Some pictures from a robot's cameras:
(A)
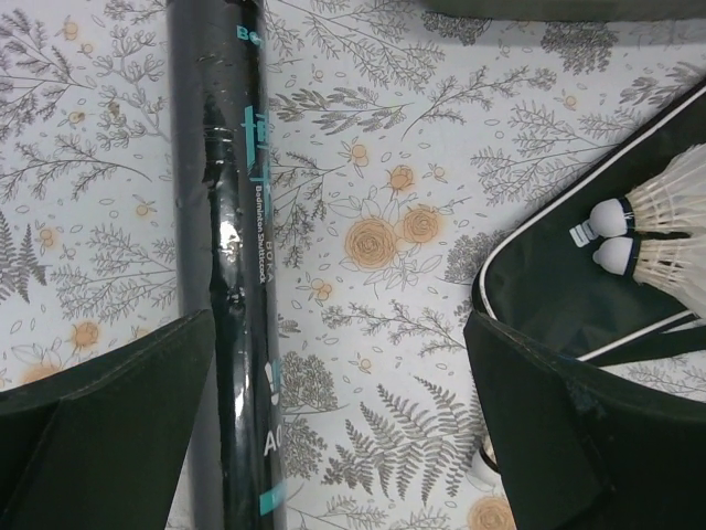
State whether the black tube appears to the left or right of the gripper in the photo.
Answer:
left
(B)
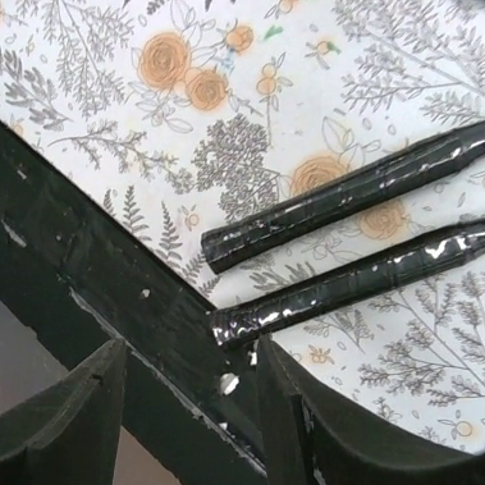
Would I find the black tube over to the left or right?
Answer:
right
